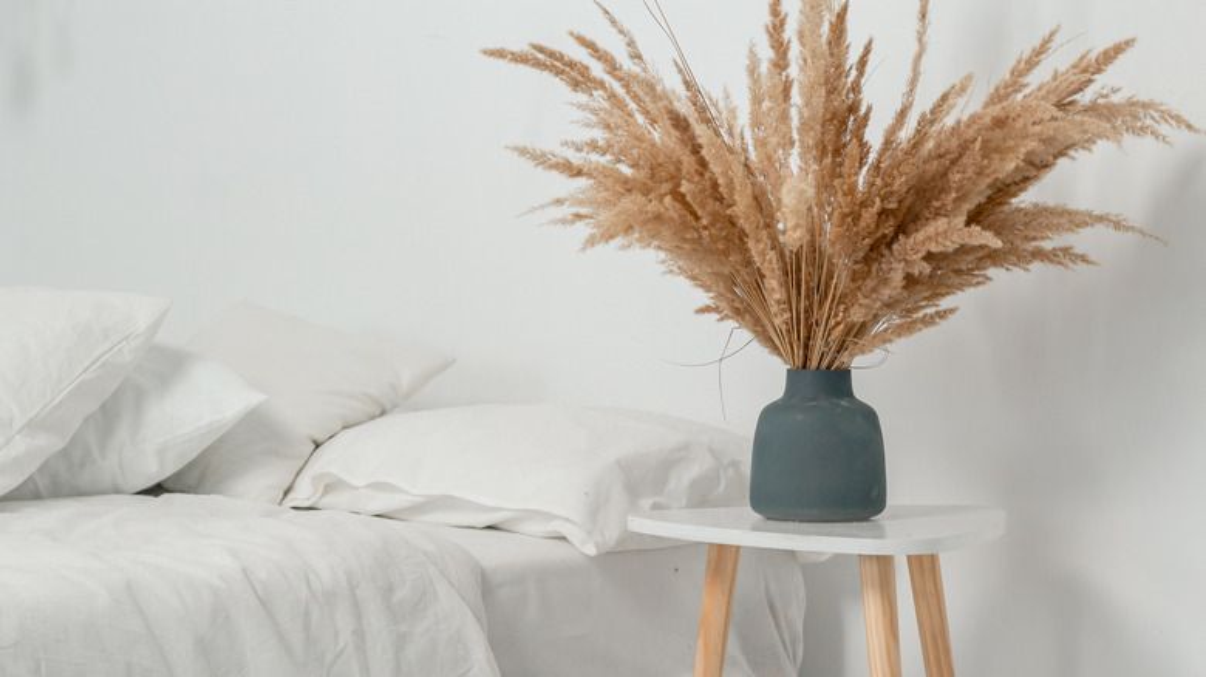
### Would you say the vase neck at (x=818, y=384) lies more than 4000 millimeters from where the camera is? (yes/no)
no

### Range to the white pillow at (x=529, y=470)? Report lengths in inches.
about 94.5 inches

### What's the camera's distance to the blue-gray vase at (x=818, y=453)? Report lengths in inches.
about 87.0 inches

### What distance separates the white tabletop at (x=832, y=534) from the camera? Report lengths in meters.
about 2.104 meters

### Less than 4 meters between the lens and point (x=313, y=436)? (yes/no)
yes

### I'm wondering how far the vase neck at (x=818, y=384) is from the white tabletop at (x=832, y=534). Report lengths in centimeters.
about 21.6 centimeters

